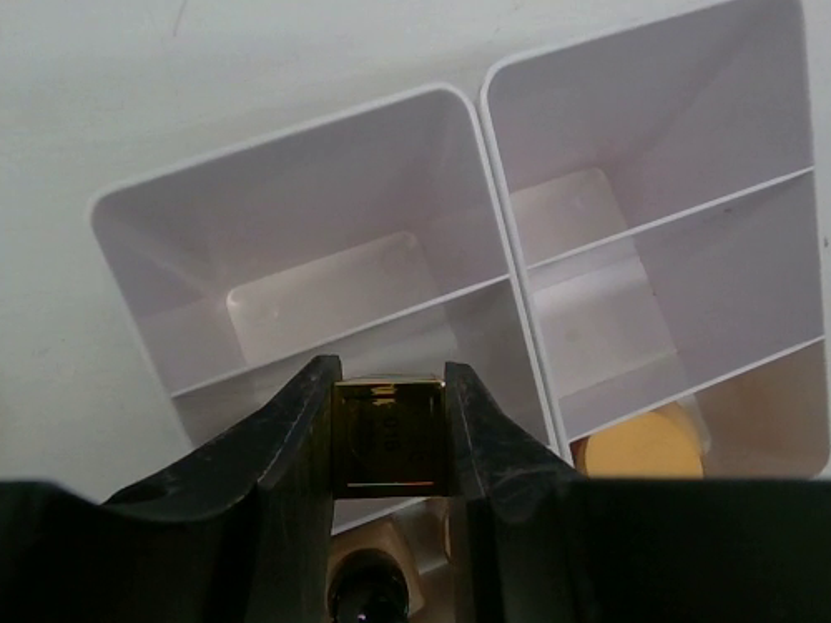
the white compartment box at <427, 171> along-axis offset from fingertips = 75 mm
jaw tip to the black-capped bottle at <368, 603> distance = 69 mm
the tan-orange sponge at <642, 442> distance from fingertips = 100 mm
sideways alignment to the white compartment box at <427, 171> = right by 8 mm
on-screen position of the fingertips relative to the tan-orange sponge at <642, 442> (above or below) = above
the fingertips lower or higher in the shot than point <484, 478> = higher
